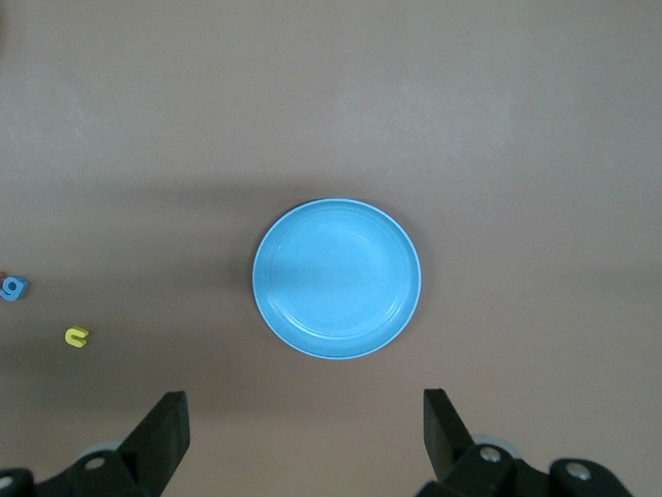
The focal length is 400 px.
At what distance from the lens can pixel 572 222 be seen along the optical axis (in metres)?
0.467

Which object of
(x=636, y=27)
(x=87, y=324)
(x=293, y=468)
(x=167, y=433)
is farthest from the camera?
(x=293, y=468)

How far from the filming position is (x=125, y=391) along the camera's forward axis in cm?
53.7

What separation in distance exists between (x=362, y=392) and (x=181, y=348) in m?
0.244

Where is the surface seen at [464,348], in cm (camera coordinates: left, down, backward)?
(-16.7, 12.5, -50.8)

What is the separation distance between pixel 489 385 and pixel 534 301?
124mm

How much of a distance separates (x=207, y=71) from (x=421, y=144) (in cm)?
25.3

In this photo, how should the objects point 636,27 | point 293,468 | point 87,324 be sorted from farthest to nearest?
point 293,468, point 87,324, point 636,27

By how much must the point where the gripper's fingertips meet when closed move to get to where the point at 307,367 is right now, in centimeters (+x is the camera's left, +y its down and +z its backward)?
(2.2, 9.2, -35.7)

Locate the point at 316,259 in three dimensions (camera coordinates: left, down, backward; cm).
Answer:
(2.1, 1.1, -48.2)

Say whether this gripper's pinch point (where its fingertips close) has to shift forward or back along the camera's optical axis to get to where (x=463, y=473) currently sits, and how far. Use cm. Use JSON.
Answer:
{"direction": "back", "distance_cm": 6.7}

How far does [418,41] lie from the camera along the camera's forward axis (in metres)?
0.430

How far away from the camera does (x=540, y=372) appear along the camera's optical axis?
20.13 inches

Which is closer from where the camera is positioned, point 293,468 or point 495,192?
point 495,192

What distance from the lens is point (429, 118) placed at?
44.8cm

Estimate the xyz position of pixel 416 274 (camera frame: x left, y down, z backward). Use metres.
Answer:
(-0.097, 0.029, -0.467)

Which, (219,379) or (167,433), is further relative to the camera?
(219,379)

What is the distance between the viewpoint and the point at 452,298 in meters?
0.493

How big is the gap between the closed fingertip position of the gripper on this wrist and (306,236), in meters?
0.322

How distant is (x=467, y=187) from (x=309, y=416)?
35.8 centimetres

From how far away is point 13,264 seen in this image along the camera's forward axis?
0.500 meters

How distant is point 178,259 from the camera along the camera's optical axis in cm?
49.3

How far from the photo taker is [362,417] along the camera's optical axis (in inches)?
21.04

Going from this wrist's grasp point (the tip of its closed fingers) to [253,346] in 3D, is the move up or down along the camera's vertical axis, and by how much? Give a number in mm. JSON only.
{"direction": "down", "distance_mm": 64}

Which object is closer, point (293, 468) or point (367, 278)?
point (367, 278)

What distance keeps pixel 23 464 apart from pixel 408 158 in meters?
0.677

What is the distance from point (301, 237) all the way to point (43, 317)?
0.356 metres
